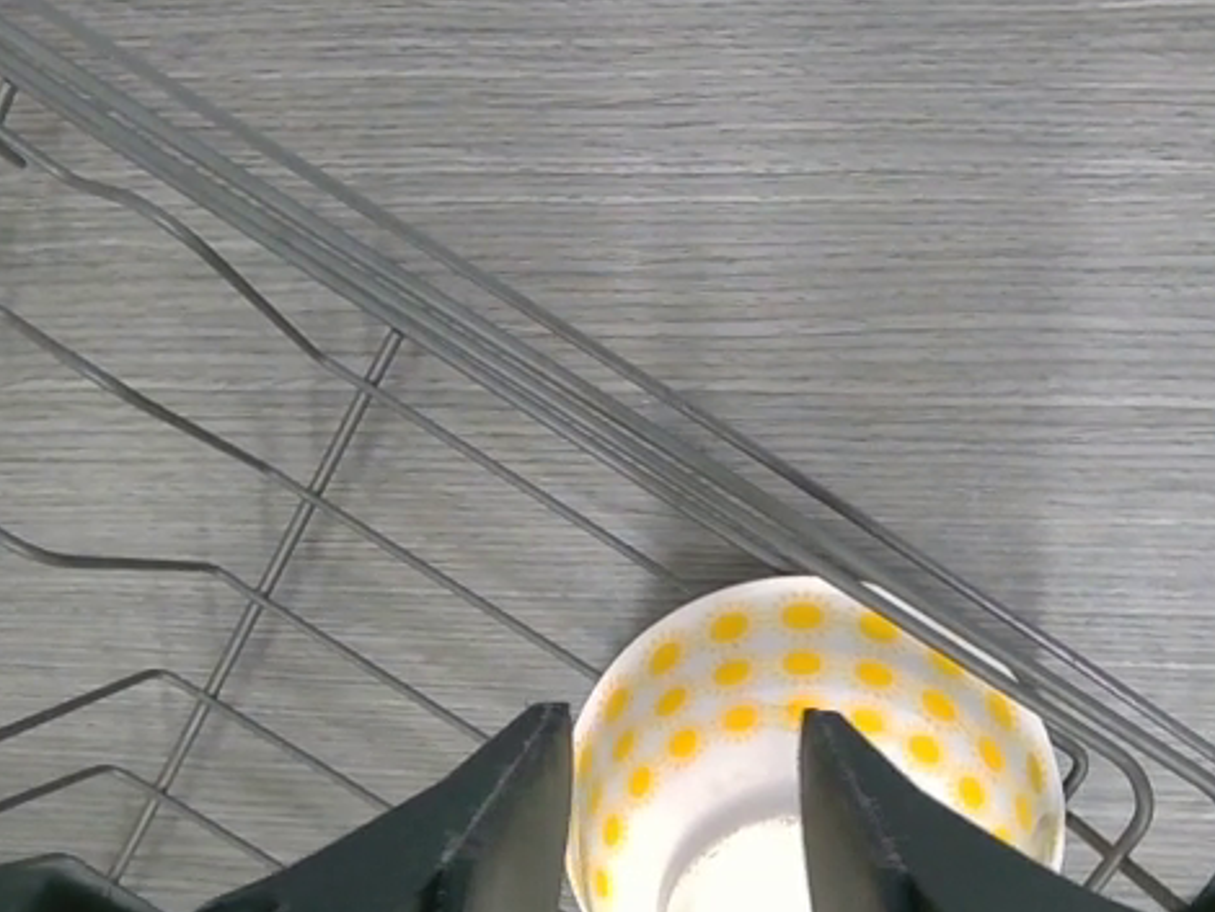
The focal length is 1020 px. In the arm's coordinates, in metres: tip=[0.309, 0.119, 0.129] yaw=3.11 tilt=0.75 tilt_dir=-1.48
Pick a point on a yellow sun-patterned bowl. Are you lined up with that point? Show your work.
Yellow sun-patterned bowl: at (686, 853)
Where the gripper would land, going straight down: (720, 651)
Error right in the image ≈ -0.004 m
Error up in the image ≈ -0.035 m
Image right, in the arm's axes = (cos(yaw), sin(yaw)) = (cos(3.11), sin(3.11)) = (-1.000, 0.032)
Image up, in the arm's axes = (-sin(yaw), cos(yaw)) = (-0.032, -1.000)
Move = error right * image right + error up * image up = -0.004 * (-1.000, 0.032) + (-0.035) * (-0.032, -1.000) = (0.005, 0.035) m
Goal = tip + move = (0.309, 0.119) + (0.005, 0.035) = (0.314, 0.154) m
Distance to move = sqrt(0.005^2 + 0.035^2) = 0.035 m
Lined up (within 0.02 m)? 0.035 >= 0.02, so no
